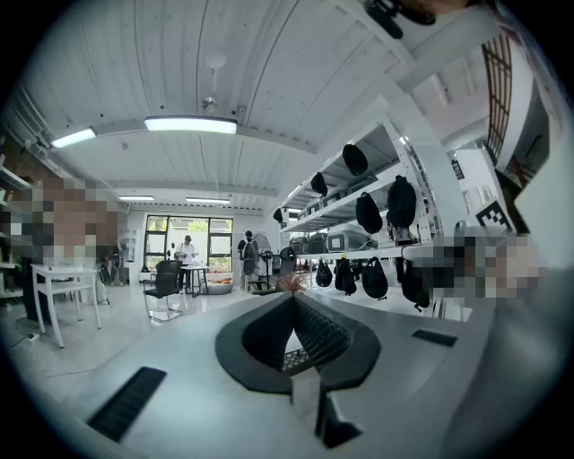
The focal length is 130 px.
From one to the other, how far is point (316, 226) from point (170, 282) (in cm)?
258.8

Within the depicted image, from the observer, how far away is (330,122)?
1714 mm

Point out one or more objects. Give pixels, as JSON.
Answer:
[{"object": "round-caged fan", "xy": [255, 255]}]

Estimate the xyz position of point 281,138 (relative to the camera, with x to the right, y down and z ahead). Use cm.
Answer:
(-14.3, -144.6, 194.7)

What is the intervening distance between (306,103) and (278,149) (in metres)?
1.02

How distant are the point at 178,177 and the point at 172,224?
2.39 meters

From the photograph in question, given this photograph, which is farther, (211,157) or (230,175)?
(230,175)

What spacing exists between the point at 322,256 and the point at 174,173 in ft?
11.84

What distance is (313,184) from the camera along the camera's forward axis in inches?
50.15

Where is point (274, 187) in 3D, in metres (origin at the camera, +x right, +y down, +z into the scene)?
(-0.438, -1.171, 3.813)

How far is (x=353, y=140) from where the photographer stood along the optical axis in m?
0.92

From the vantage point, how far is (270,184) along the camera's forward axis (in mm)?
3587

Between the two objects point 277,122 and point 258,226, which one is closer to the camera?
point 277,122

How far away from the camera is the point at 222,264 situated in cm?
459.2

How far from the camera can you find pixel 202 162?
7.773ft

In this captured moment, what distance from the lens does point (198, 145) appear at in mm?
1917

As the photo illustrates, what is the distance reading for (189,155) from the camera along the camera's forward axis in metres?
2.09

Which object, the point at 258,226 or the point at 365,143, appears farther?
the point at 258,226
